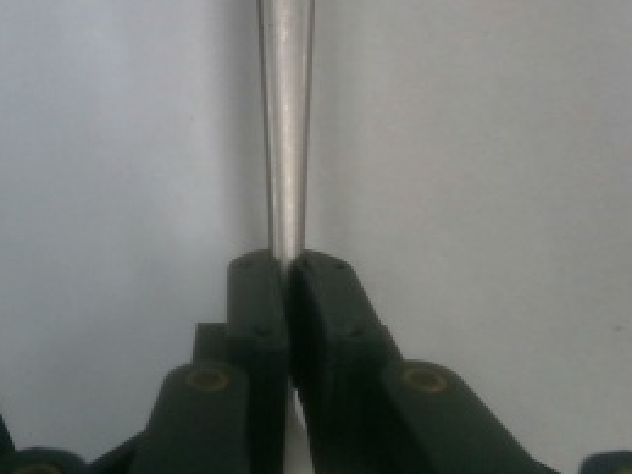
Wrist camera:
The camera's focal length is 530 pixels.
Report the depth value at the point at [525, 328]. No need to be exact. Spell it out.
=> thirteen centimetres
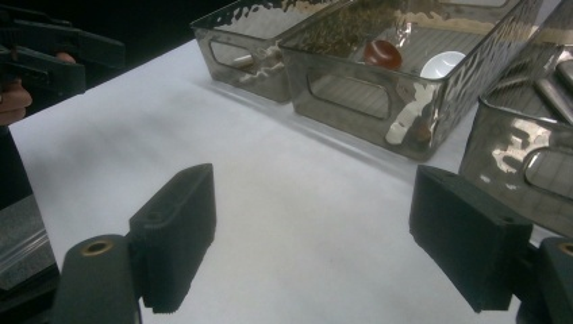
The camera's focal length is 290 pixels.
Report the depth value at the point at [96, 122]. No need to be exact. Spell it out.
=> thirty-nine centimetres
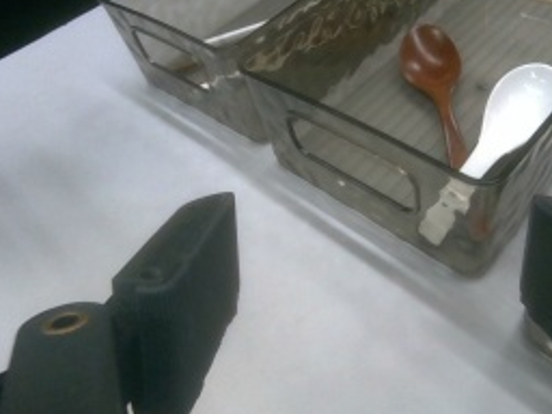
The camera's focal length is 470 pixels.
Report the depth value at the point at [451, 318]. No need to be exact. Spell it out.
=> twenty-two centimetres
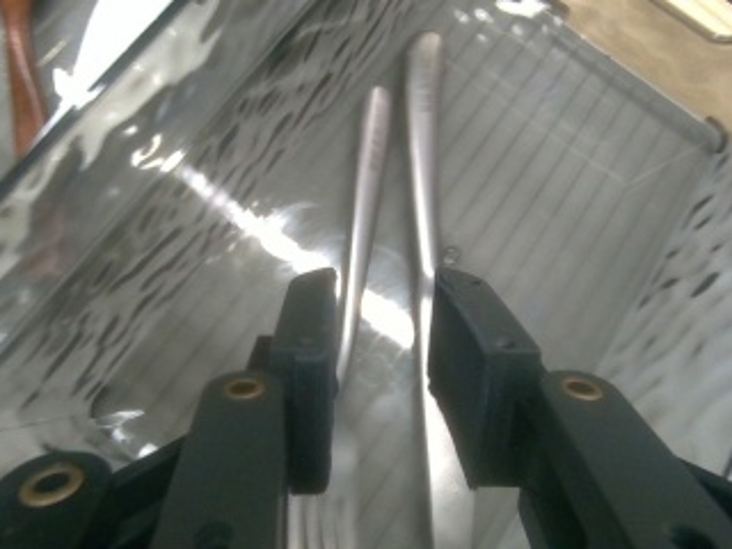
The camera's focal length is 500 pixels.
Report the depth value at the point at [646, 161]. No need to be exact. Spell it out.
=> twenty-two centimetres
